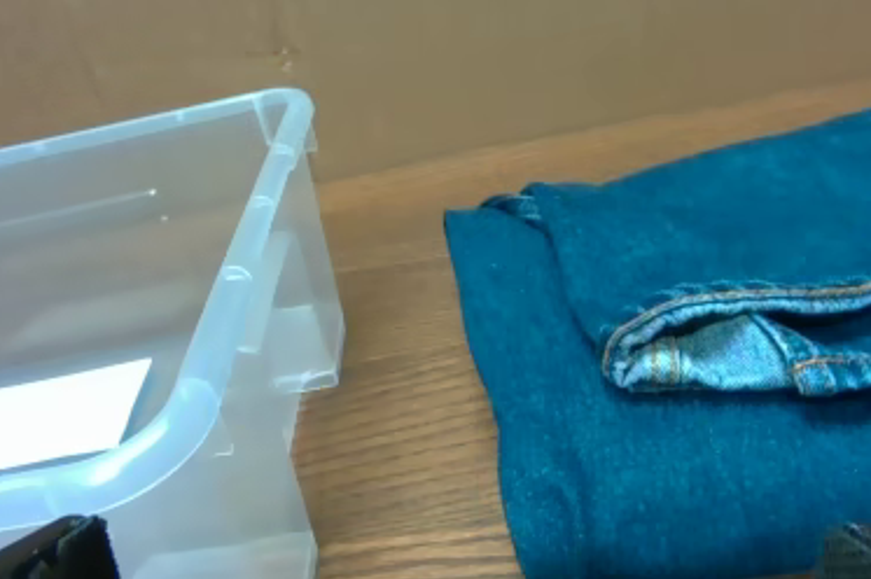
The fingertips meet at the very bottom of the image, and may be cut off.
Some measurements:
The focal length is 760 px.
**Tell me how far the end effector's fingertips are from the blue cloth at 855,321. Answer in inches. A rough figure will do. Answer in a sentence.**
The separation between the fingertips and the blue cloth at 855,321 measures 10 inches.

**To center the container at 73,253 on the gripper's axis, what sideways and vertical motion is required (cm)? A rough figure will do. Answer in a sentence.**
The alignment correction needed for the container at 73,253 in the gripper frame is 23 centimetres to the left and 9 centimetres down.

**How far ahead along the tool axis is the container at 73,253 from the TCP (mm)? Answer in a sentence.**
The container at 73,253 lies ahead of the gripper tips, along the gripper axis, by 328 millimetres.

